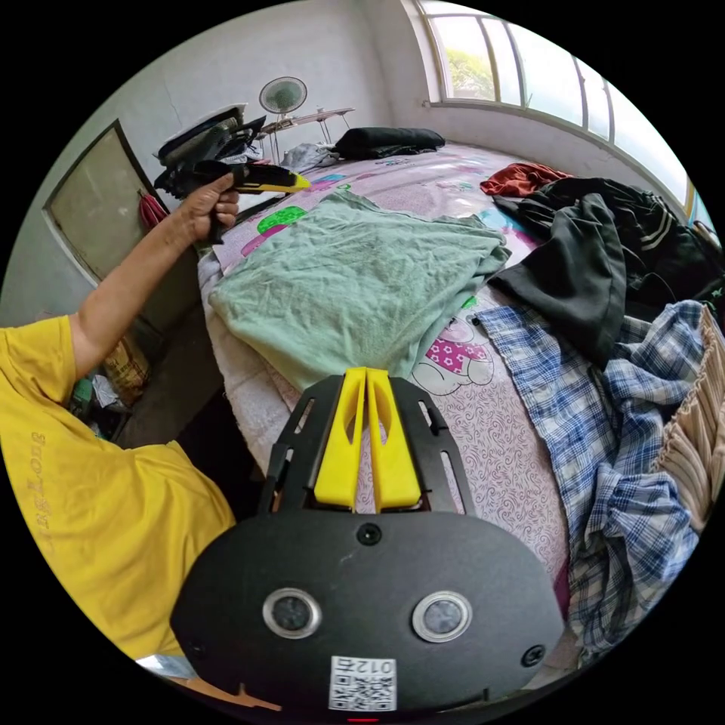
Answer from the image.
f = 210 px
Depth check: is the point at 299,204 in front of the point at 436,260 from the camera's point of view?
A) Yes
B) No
B)

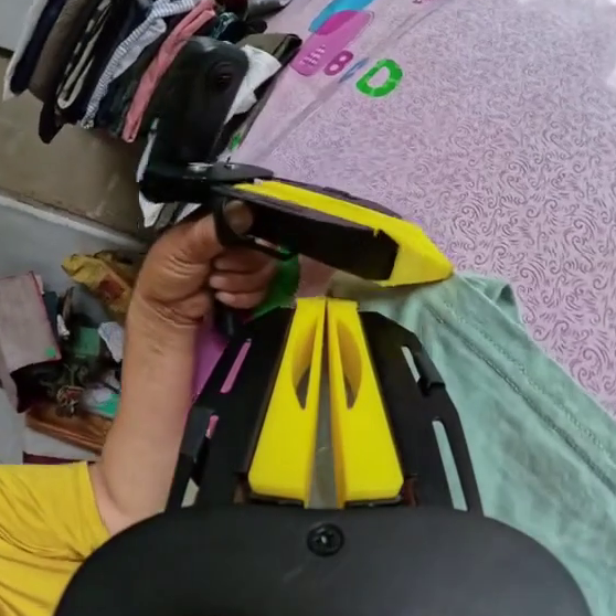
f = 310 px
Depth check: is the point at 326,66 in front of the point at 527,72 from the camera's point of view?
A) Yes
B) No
B)

